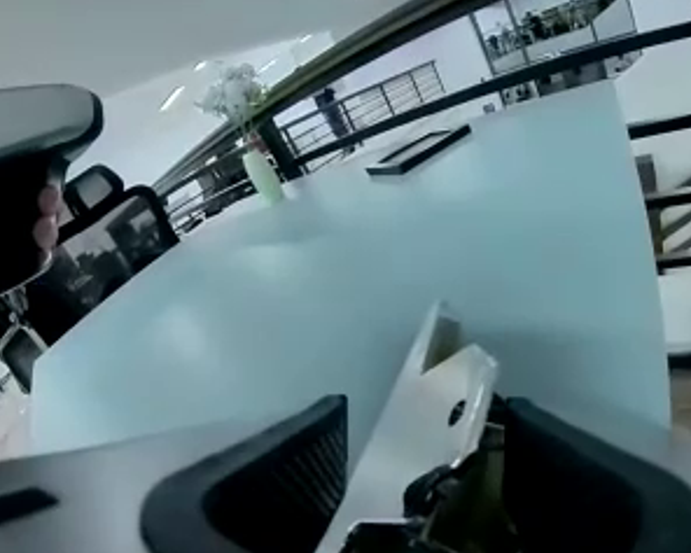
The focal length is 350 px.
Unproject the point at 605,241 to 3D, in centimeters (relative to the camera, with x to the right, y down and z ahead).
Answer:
(13.8, -1.5, 15.5)

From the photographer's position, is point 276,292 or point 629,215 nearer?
point 629,215

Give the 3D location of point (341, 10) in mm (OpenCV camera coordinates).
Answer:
(-232, -3858, 4344)

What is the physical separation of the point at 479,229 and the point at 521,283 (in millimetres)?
82

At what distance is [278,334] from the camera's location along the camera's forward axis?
0.897 ft

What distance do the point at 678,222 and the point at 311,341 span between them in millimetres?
2598

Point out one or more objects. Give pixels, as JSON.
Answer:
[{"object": "plate", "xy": [388, 495]}]

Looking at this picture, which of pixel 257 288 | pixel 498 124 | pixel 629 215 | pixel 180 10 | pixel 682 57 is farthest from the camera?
pixel 180 10

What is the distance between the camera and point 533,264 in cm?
17.8

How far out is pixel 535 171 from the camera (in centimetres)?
27.4

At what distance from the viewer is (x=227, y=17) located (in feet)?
10.93

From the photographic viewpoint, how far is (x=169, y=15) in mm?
2829

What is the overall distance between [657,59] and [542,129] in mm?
1608

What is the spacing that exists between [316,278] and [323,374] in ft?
0.44

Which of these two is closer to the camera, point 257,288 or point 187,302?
point 257,288

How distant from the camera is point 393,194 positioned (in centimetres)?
41.7

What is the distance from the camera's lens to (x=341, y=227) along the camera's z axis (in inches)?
16.13

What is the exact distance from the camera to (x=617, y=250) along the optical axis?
14.5cm
